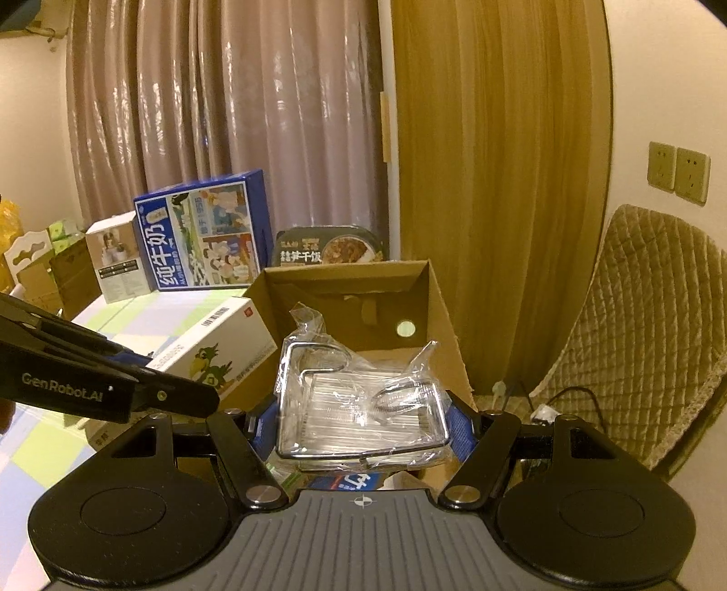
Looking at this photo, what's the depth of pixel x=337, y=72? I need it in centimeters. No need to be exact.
Pixel x=337, y=72 is at a depth of 116 cm.

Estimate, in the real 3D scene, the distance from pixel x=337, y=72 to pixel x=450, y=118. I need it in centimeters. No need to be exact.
A string stretched from pixel x=337, y=72 to pixel x=450, y=118 would measure 91 cm.

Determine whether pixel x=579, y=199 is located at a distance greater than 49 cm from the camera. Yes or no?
Yes

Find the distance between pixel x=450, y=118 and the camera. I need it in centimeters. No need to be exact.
The distance from the camera to pixel x=450, y=118 is 57 cm.

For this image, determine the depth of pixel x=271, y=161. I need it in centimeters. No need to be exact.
The z-distance from the camera to pixel x=271, y=161 is 140 cm.

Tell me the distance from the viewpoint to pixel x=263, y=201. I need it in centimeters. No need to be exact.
From the viewpoint of this photo, pixel x=263, y=201 is 64 cm away.

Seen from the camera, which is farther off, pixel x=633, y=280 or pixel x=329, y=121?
Between pixel x=633, y=280 and pixel x=329, y=121, the greater distance from the camera belongs to pixel x=329, y=121.

